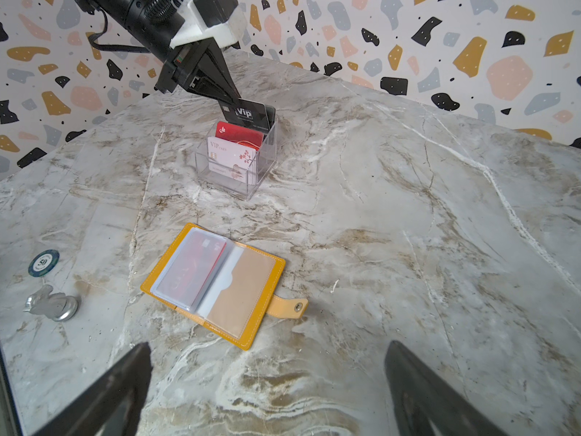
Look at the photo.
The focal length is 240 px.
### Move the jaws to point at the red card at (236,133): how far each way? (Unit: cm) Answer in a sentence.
Go 4.7 centimeters to the left and 2.1 centimeters up.

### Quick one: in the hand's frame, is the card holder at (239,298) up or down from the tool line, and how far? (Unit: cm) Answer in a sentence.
The TCP, moving up or down in the gripper frame to center on the card holder at (239,298), needs to go 11.9 centimeters down.

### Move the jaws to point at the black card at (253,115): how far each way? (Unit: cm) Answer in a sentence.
Go 2.0 centimeters to the left and 4.5 centimeters up.

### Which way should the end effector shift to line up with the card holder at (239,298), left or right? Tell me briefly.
Left for the card holder at (239,298).

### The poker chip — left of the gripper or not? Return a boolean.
true

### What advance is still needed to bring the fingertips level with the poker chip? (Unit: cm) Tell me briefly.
22.5 centimeters from the fingertips.

